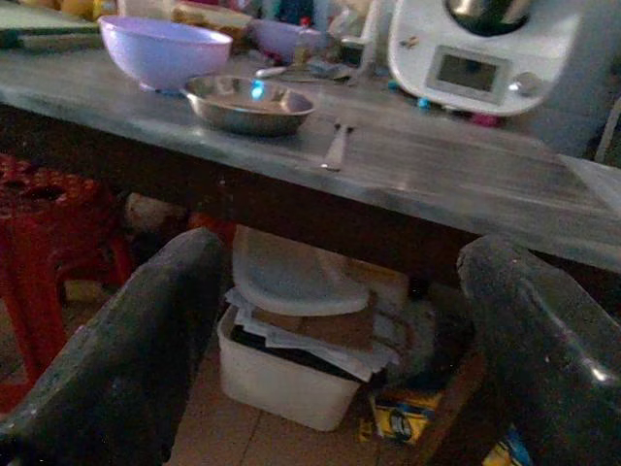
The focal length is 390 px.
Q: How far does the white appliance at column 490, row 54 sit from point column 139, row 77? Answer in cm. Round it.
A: about 56 centimetres
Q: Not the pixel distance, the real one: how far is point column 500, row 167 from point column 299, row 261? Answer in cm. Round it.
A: about 52 centimetres
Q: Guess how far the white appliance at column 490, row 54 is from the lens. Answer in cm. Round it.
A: about 65 centimetres
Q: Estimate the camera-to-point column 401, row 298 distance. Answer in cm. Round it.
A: about 88 centimetres
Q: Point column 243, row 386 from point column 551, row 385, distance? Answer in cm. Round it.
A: about 84 centimetres
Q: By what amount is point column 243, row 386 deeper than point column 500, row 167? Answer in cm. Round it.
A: about 35 centimetres
